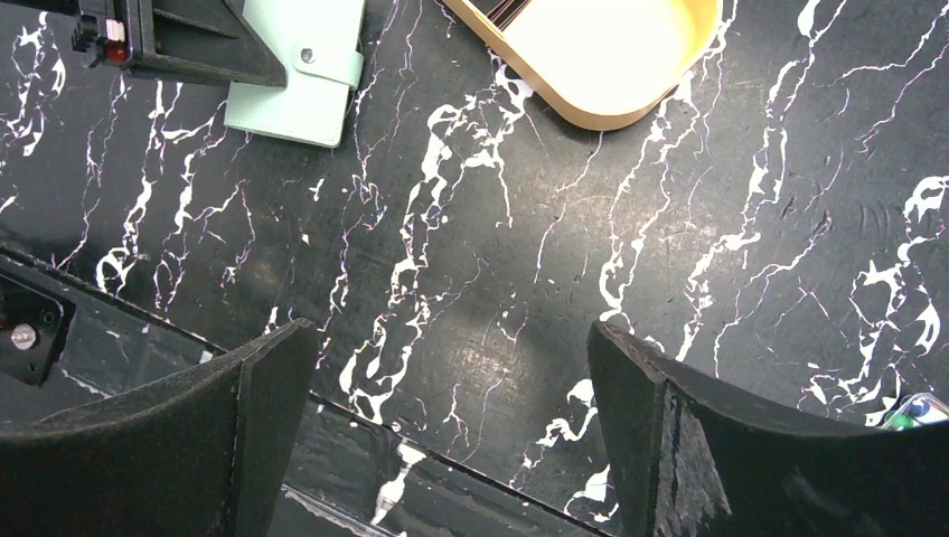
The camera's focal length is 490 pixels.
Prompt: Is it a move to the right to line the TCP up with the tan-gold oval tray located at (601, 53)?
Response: yes

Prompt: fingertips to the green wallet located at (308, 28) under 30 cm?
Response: yes

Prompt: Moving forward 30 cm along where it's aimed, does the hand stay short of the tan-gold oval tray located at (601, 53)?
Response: no

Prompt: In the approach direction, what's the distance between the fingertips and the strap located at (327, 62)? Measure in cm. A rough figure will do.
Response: 22 cm ahead.

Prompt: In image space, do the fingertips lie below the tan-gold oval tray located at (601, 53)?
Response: Yes.

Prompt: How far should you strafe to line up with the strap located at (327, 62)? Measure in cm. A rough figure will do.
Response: 8 cm to the left, more or less.

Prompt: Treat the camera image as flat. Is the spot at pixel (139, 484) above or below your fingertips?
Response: The spot at pixel (139, 484) appears below the fingertips in the camera image.

